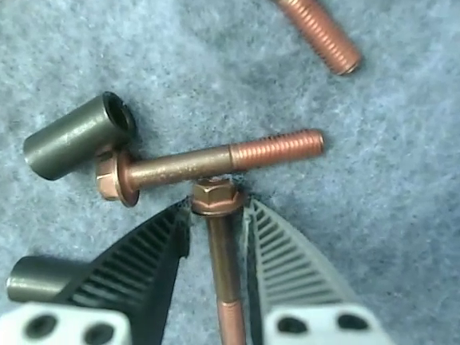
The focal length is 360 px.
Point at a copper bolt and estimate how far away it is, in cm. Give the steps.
Pixel: (121, 177)
Edge pixels: (98, 182), (303, 158)
Apparent size = sqrt((303 - 98)^2 + (182 - 158)^2) = 206 px
Physical size: about 6.3 cm
Depth = focal length * physical size / apparent size = 360 * 6.3 / 206 = 11.0 cm
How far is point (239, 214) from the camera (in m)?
0.121
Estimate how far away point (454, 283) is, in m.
0.126
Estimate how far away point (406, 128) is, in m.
0.108
